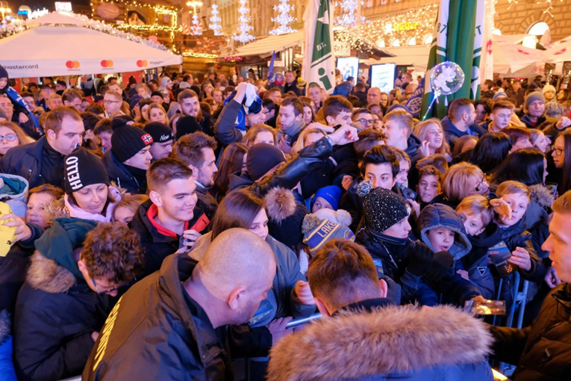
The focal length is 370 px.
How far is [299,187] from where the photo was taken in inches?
144

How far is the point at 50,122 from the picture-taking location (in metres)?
3.95

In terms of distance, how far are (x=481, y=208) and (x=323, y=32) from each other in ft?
18.8

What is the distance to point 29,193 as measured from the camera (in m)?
3.06

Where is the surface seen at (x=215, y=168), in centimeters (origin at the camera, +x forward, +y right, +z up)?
(366, -69, 22)

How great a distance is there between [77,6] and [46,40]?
103 ft

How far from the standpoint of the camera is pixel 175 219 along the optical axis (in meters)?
2.68

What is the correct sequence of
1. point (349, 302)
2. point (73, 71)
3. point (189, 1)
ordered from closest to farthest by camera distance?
point (349, 302)
point (73, 71)
point (189, 1)

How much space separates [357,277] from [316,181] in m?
2.28

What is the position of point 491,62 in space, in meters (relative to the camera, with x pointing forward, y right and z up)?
(7.80, 4.30, 2.67)

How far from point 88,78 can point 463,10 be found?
1336 centimetres

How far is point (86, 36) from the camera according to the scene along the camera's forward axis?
801 cm

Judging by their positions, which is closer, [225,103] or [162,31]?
[225,103]

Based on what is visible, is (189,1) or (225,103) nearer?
(225,103)

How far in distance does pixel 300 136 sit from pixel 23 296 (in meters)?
2.78

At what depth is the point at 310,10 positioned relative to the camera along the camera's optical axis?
788 centimetres

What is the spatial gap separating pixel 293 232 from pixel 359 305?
4.17 feet

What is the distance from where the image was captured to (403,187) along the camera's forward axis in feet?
12.0

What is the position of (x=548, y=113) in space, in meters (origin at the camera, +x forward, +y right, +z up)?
(7.25, 5.11, 1.50)

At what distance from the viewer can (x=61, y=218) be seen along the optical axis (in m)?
2.30

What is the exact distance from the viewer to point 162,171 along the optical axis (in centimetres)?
268

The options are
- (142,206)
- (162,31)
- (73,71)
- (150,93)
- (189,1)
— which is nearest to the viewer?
(142,206)

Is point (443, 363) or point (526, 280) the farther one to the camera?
point (526, 280)
